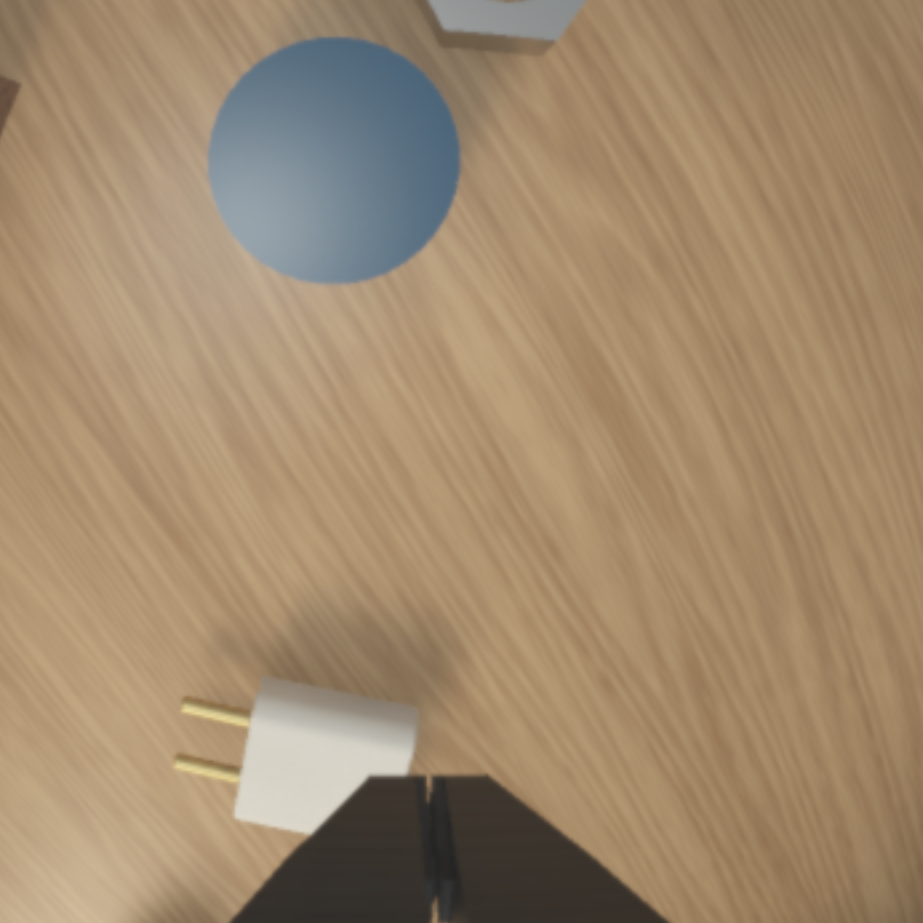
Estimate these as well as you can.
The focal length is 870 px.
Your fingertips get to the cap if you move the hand 1.5 centimetres left, 9.0 centimetres up and 6.8 centimetres forward.
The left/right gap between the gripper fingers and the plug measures 2.4 centimetres left.
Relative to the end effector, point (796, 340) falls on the right.
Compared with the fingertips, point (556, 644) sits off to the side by 3.9 centimetres right.
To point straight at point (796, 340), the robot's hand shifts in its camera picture up.
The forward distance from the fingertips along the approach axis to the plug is 7.3 centimetres.
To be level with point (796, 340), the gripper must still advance 8.7 centimetres.
